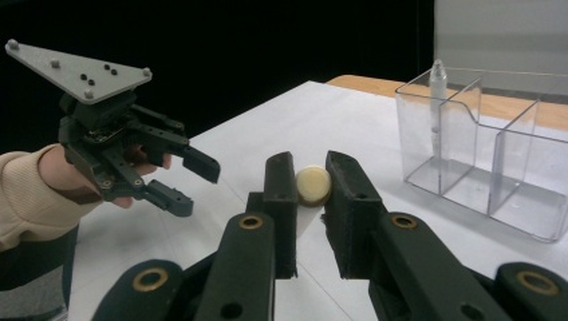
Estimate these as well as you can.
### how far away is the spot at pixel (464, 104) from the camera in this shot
Around 205 mm.

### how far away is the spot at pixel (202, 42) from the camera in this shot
Around 969 mm.

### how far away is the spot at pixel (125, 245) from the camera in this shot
Around 343 mm.

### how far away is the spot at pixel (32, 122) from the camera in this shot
Around 806 mm.

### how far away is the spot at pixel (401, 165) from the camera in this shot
Around 327 mm.

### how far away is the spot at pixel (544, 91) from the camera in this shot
Around 214 mm.

